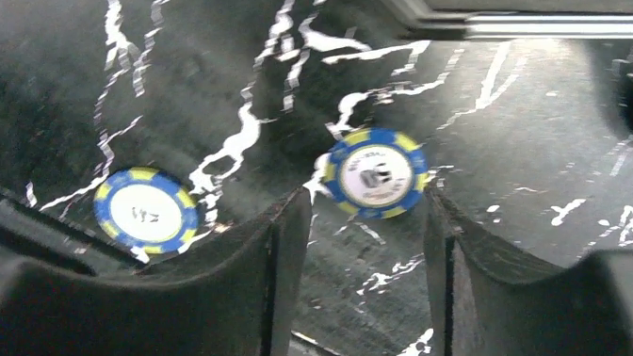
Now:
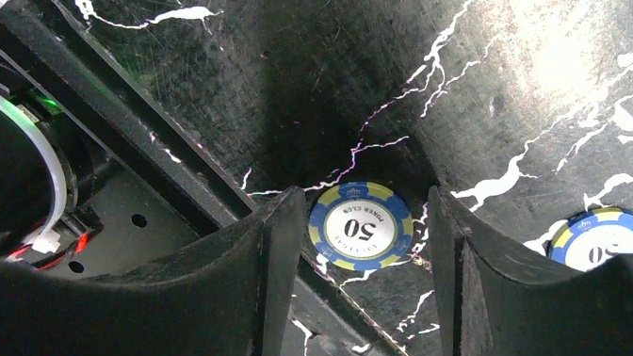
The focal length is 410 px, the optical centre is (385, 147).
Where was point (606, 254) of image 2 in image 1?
[379, 176]
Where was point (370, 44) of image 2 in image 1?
[56, 45]
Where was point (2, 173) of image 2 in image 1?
moved
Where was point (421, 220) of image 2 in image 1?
[195, 191]
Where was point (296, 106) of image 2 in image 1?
[31, 119]
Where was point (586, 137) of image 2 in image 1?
[295, 69]
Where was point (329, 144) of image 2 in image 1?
[79, 144]
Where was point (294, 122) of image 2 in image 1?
[39, 133]
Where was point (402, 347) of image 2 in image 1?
hidden
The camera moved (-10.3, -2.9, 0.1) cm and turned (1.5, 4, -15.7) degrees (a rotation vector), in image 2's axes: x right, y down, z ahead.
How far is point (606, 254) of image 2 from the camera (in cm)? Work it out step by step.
Match in image 1: (379, 176)
Lens distortion: small
Without the rotation = (379, 176) rotated by (-1.5, -4, 15.7) degrees = (341, 180)
Shift in x = 341 - 606 = -265 px
Pixels from centre = 341 - 385 = -44 px
Depth = (focal length * move right - pixels from centre * move ahead) / shift = (410 * (-10.3) - (-44) * 0.1) / (-265) = (-4223 - (-4.4)) / (-265) = -4218.6 / (-265) = 15.9 cm
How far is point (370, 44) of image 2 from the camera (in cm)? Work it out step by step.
Match in image 1: (56, 45)
Lens distortion: small
Without the rotation = (56, 45) rotated by (-1.5, -4, 15.7) degrees = (51, -42)
Shift in x = 51 - 370 = -319 px
Pixels from centre = 51 - 385 = -334 px
Depth = (focal length * move right - pixels from centre * move ahead) / shift = (410 * (-10.3) - (-334) * 0.1) / (-319) = (-4223 - (-33.4)) / (-319) = -4189.6 / (-319) = 13.1 cm
